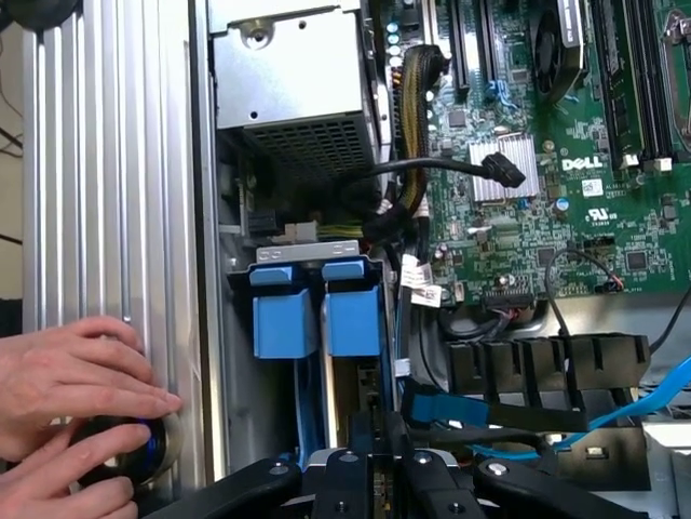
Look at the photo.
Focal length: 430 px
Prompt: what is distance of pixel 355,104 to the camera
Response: 174mm

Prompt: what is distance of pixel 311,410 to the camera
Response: 204mm

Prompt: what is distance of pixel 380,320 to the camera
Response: 179mm

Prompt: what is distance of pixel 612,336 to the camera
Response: 223mm

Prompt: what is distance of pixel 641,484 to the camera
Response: 207mm

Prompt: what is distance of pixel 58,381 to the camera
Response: 278mm

